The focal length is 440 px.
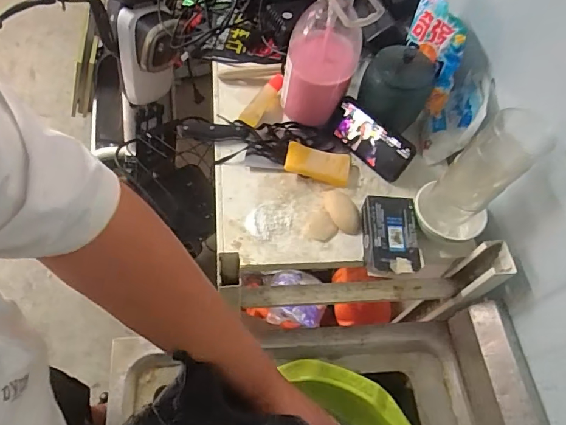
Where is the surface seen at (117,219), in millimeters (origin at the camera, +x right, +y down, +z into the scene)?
(-151, 7, 388)

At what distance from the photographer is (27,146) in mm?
305

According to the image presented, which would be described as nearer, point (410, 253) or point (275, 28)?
point (410, 253)

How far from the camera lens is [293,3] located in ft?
2.833

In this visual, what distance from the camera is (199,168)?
1245mm

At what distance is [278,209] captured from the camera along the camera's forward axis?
70.9 centimetres

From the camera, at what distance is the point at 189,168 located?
1221mm

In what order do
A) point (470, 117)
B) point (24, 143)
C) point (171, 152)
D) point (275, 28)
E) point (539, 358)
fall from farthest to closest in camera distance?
point (171, 152) → point (275, 28) → point (470, 117) → point (539, 358) → point (24, 143)

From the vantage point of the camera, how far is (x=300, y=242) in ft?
2.246

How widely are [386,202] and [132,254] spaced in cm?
41.9

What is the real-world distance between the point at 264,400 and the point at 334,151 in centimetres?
45.2

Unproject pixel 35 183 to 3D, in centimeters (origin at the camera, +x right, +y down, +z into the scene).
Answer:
(-18.2, -2.1, 30.8)

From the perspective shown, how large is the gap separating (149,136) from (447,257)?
0.755 meters

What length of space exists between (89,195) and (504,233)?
55.8cm

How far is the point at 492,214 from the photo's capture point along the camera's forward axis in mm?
657

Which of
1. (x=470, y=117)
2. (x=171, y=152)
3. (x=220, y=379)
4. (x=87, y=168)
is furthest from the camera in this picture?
(x=171, y=152)

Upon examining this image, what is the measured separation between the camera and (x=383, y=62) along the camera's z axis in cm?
69.0

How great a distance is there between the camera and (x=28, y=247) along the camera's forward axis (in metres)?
0.332

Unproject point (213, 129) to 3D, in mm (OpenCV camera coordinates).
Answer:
(-122, -146, 757)

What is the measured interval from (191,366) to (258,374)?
0.220 ft

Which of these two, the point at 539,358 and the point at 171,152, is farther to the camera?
the point at 171,152

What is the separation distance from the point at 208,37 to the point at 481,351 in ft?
2.408

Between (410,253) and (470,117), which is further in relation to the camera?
(470,117)
